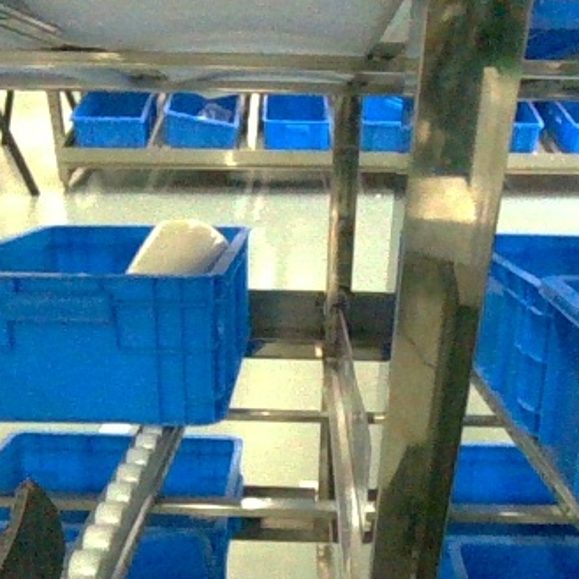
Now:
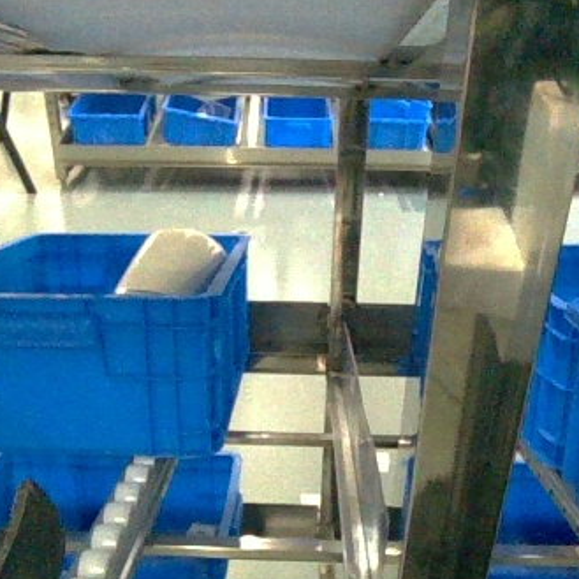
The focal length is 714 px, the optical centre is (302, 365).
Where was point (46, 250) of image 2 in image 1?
[58, 241]
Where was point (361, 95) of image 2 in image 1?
[354, 92]
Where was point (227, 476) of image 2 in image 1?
[229, 459]
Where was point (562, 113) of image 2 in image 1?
[499, 90]
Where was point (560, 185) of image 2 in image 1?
[498, 149]
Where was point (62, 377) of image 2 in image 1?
[77, 351]
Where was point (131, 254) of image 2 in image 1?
[138, 243]
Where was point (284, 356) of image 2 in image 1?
[283, 342]
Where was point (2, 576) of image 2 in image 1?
on the gripper
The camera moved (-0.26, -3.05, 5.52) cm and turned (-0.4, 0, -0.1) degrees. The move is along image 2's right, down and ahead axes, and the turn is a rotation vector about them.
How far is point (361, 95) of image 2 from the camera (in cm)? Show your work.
Same point in image 1: (354, 92)
Lens distortion: small
Without the rotation = (354, 92) rotated by (0.4, 0, 0.1) degrees = (355, 86)
Parallax in y = 86 - 95 = -9 px, too small to triangulate
Depth by eye ≈ 67.8 cm
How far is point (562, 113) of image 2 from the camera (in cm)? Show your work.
Same point in image 1: (499, 90)
Lens distortion: small
Without the rotation = (499, 90) rotated by (0.4, 0, 0.1) degrees = (500, 85)
Parallax in x = 500 - 562 = -62 px
Pixels from centre = 500 - 302 = 198 px
Depth = (focal length × move right - pixels from centre × move ahead) / parallax = (714 × (-0.26) - 198 × 5.52) / (-62) = (-185.64 - 1092.96) / (-62) = -1278.6 / (-62) = 20.6 cm
